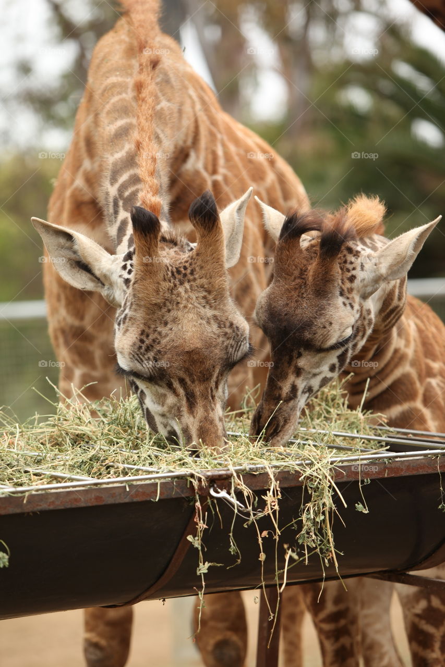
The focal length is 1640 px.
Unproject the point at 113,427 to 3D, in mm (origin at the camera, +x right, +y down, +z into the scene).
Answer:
(-516, 445, 7781)

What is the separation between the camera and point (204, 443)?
6.75 m

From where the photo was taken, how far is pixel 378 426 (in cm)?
902

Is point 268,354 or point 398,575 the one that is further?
point 268,354

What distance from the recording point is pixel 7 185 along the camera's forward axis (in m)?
43.8

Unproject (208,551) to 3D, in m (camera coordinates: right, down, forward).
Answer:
(-0.05, 0.76, 5.70)

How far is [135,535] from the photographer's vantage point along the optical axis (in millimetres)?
5395

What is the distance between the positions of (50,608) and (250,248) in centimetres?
545

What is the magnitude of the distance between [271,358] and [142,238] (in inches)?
50.2

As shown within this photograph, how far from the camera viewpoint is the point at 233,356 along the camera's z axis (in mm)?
7223

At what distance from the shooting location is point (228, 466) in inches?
230

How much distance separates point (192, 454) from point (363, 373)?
291 centimetres

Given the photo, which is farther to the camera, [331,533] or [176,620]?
[176,620]

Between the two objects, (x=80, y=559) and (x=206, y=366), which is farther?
(x=206, y=366)

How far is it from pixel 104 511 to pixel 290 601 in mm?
6761

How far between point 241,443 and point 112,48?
3.78 m

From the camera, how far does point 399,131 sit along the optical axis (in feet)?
90.2

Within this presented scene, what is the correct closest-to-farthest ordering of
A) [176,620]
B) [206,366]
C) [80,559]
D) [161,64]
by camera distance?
[80,559] < [206,366] < [161,64] < [176,620]

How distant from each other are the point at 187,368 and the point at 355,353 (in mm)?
1661

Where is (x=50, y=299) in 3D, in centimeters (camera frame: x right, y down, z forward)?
(-115, -23, 1098)

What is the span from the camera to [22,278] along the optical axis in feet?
140

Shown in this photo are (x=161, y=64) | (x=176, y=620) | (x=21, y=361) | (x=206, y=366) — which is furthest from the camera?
(x=21, y=361)

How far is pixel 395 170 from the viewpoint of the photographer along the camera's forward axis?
92.1 feet
